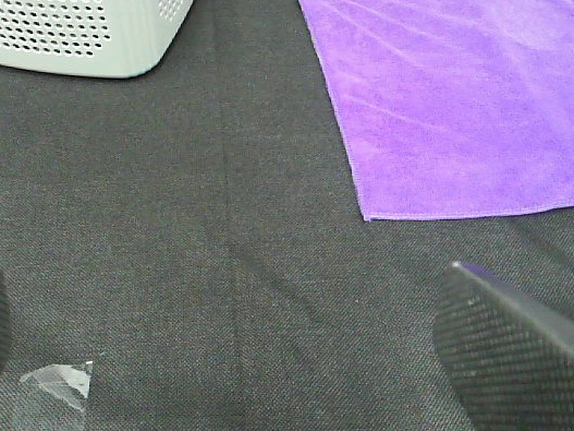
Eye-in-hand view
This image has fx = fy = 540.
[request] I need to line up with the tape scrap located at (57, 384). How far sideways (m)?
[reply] 0.105 m to the left
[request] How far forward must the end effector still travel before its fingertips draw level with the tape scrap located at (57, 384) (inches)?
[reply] 7.0 in
